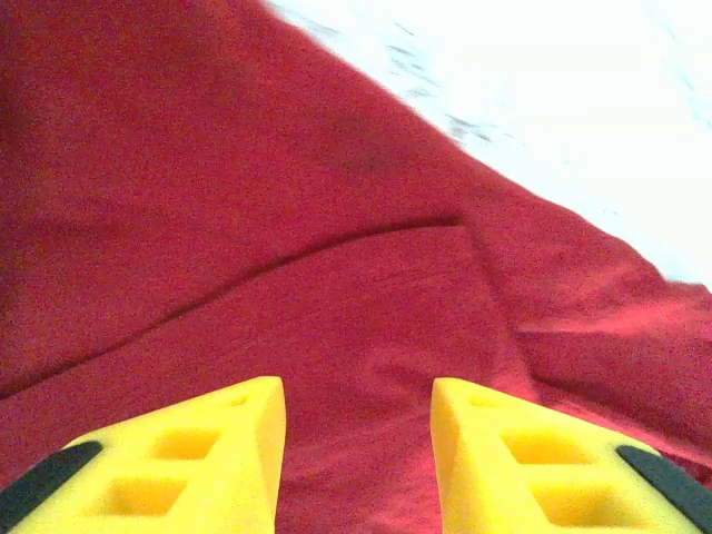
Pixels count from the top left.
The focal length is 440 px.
Range to pixel (x=504, y=411) (millimetres)? Leave out the unit. 75
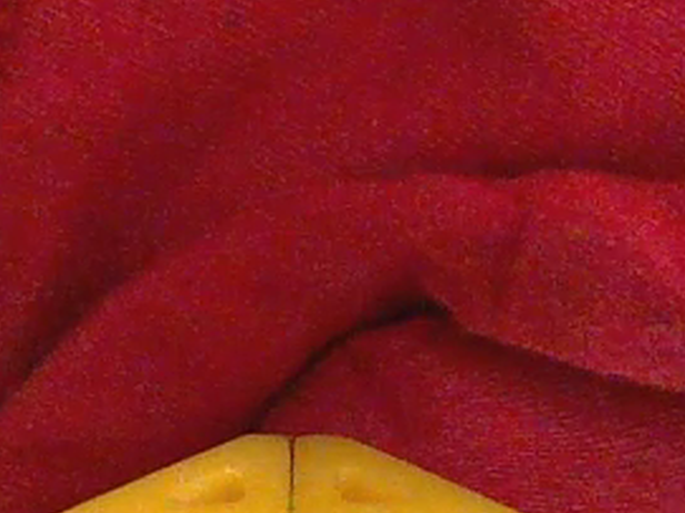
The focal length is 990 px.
Range to pixel (x=251, y=228) (millimetres)? Leave out the unit. 87
